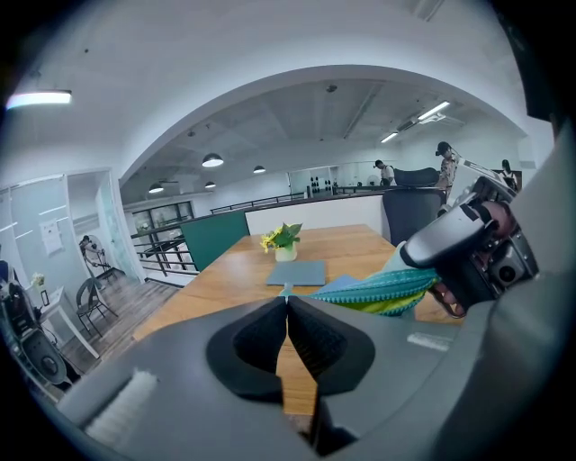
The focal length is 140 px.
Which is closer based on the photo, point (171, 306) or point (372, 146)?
point (171, 306)

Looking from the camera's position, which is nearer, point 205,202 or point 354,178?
point 354,178

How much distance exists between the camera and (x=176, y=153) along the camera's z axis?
3.113 meters

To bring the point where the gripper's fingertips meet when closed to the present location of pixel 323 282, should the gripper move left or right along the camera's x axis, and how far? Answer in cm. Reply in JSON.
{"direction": "right", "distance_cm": 11.2}

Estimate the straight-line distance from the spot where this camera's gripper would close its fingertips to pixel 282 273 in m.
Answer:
0.437

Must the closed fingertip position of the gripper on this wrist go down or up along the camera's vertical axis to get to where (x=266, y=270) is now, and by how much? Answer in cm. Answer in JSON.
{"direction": "down", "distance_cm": 12.9}

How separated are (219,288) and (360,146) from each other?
6.069 m

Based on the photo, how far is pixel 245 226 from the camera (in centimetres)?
112.4

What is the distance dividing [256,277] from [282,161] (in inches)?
204.87

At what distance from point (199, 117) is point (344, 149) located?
16.400 feet

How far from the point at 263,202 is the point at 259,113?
122.27 inches

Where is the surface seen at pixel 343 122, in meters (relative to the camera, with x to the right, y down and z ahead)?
(1.794, -3.478, 3.581)

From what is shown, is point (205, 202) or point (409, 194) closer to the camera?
point (409, 194)

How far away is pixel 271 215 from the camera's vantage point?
1.069m

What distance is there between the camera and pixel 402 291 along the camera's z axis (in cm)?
7.2

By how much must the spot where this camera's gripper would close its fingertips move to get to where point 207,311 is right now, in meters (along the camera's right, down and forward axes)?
(-0.279, 0.225, 0.266)

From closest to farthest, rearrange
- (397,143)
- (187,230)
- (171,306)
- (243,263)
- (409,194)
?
(171,306) < (243,263) < (409,194) < (187,230) < (397,143)

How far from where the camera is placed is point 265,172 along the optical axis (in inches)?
198.99

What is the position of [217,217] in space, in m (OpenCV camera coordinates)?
(-0.618, -0.104, 1.103)

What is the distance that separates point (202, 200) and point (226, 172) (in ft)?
5.280

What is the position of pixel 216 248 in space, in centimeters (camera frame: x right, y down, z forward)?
(-66.9, 17.5, 117.5)

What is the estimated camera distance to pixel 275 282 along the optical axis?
1.577 ft

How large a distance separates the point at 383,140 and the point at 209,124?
19.608 ft

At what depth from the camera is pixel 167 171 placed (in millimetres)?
3751

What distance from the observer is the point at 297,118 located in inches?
126.84

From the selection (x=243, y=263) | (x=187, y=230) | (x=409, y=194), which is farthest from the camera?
(x=187, y=230)

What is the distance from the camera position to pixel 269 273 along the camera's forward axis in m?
0.557
